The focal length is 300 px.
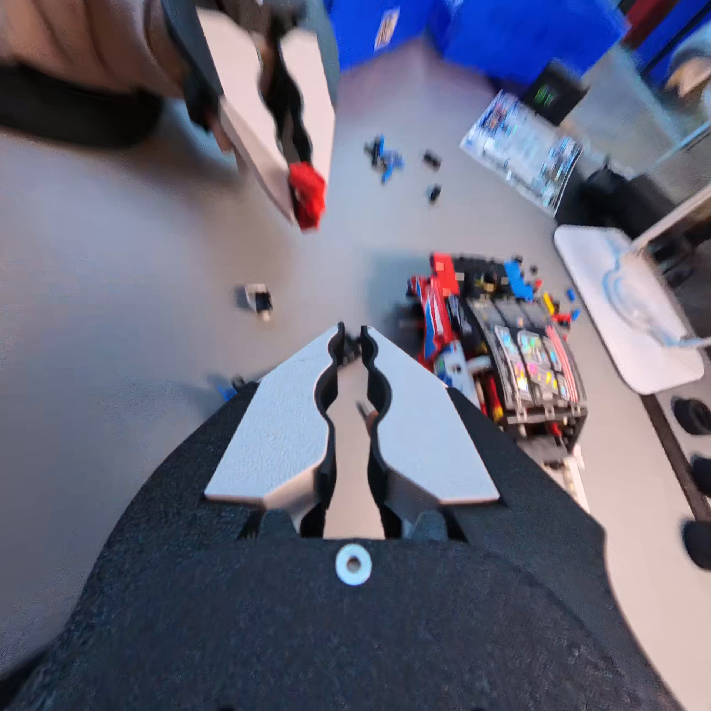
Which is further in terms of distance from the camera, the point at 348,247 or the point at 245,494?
the point at 348,247

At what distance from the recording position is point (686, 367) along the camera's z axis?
369 mm

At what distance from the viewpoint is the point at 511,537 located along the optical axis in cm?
5.7

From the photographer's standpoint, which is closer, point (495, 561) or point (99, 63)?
point (495, 561)

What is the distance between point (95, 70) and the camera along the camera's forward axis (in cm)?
22.5

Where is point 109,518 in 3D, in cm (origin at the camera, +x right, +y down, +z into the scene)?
(-13.4, 8.9, 16.2)

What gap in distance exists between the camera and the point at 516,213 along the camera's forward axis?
1.243 feet

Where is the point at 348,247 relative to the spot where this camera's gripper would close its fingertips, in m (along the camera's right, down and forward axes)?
(-0.006, -0.086, 0.124)

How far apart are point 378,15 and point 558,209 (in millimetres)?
326

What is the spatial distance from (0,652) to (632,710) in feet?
0.776

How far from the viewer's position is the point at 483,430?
0.260 feet

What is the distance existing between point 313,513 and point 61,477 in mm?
140

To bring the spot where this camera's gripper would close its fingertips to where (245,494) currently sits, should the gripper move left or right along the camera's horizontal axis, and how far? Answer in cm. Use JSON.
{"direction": "left", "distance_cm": 2.4}

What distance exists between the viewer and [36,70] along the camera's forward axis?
22.0 cm

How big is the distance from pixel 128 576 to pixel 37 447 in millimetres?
175

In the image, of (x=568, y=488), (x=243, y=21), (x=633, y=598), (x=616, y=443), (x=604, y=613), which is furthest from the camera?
(x=616, y=443)

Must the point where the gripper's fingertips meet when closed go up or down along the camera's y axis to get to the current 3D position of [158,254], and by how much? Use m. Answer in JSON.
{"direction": "up", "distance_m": 0.060}

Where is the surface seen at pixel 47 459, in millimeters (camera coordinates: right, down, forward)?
(-168, 57, 162)

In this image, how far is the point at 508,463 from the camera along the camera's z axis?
0.071 meters

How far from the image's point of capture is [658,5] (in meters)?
3.037

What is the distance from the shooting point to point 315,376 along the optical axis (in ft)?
0.323

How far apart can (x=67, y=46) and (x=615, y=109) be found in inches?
153.71

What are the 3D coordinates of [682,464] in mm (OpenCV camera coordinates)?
(344, 114, 314)

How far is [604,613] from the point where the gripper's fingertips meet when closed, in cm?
12.5

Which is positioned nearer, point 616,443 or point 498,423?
point 498,423

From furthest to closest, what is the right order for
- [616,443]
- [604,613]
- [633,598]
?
1. [616,443]
2. [633,598]
3. [604,613]

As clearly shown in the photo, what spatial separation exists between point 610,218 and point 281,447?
590 millimetres
